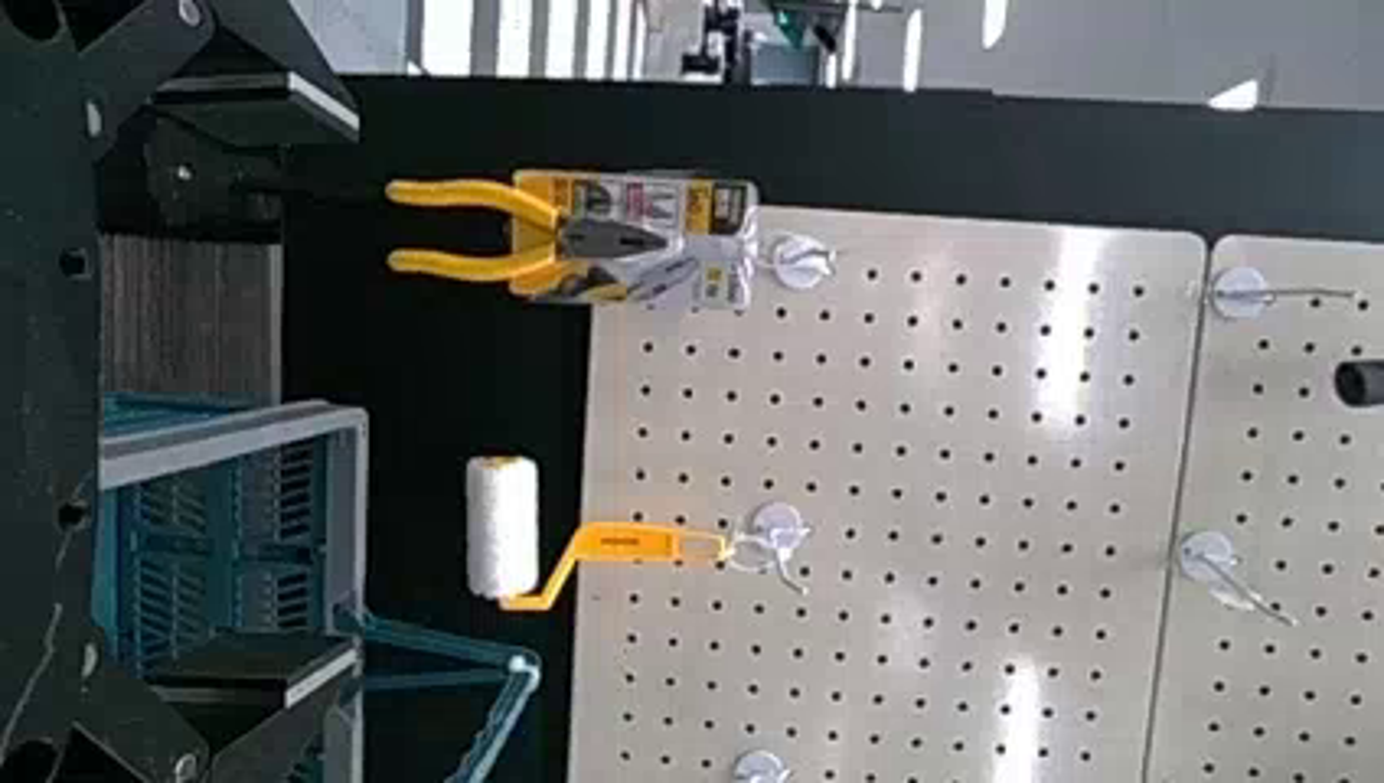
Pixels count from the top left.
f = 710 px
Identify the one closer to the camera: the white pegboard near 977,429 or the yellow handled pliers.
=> The yellow handled pliers.
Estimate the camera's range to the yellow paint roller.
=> Approx. 42.2 cm.
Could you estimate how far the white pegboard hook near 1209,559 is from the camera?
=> Approx. 46.3 cm.
